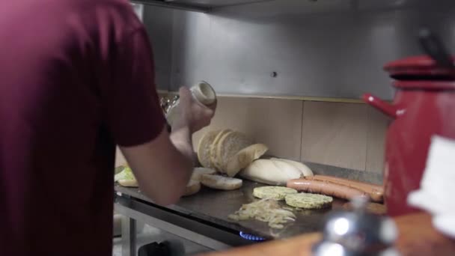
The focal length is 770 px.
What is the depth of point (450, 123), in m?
1.368
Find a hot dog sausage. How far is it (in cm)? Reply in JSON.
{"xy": [325, 189], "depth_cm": 207.2}
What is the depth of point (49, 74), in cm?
139.4
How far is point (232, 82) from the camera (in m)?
2.636
